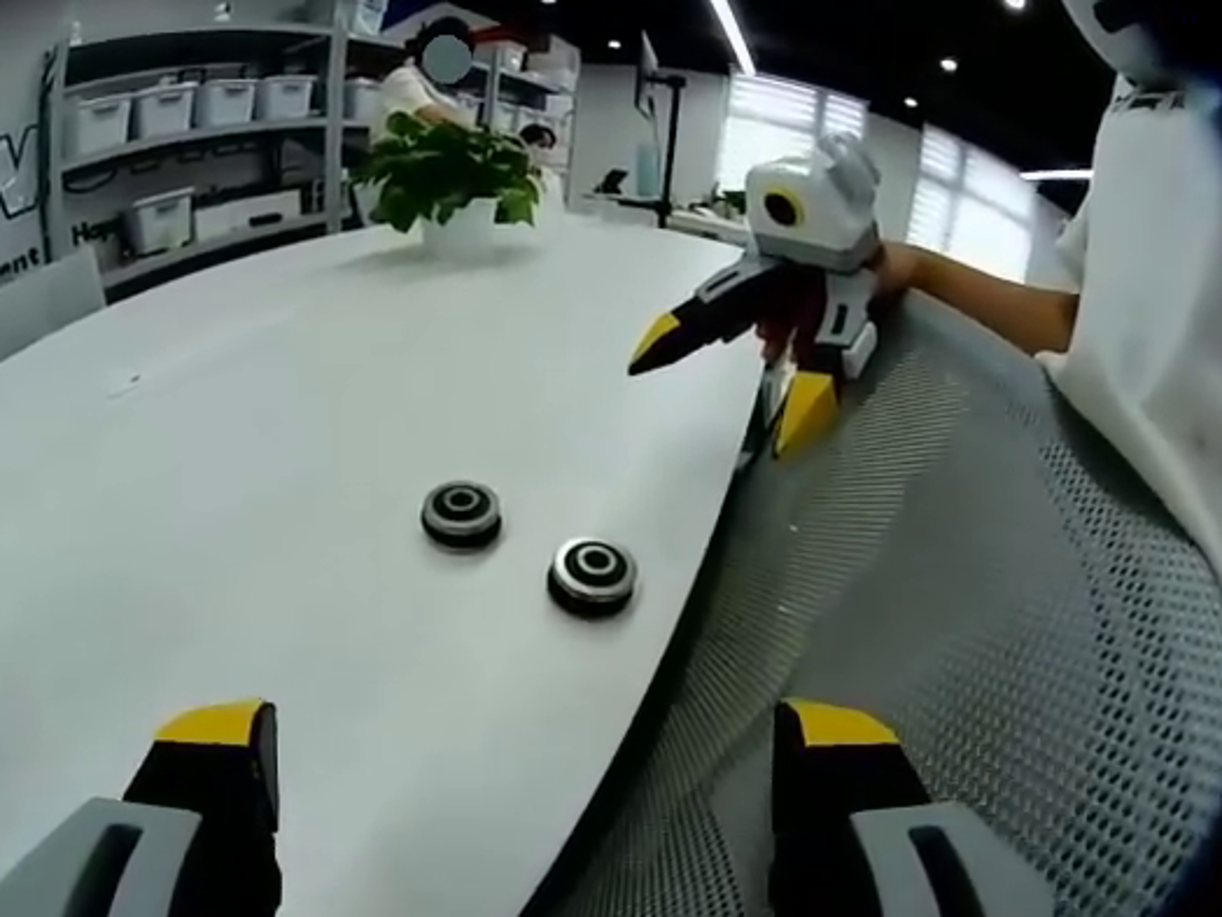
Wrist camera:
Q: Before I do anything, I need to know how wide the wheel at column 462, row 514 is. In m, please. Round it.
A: Around 0.04 m across.
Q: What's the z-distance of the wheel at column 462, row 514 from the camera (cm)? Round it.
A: The depth is 26 cm.
